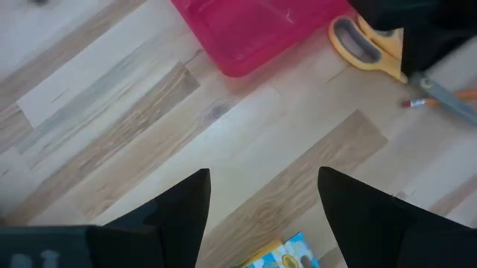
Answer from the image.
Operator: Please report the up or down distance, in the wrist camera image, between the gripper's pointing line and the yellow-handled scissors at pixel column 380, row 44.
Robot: The vertical component of the yellow-handled scissors at pixel column 380, row 44's offset from the gripper axis, in the wrist image, is 6.1 cm up.
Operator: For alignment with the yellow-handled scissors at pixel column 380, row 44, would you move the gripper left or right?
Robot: With the gripper as reference, the yellow-handled scissors at pixel column 380, row 44 sit to the right.
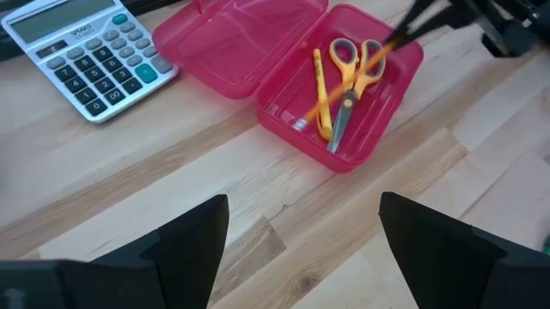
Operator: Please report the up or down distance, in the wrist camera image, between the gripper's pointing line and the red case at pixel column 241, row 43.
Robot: The vertical component of the red case's offset from the gripper axis, in the wrist image, is 7.2 cm up.
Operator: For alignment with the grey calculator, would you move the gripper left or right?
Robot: With the gripper as reference, the grey calculator sits to the left.
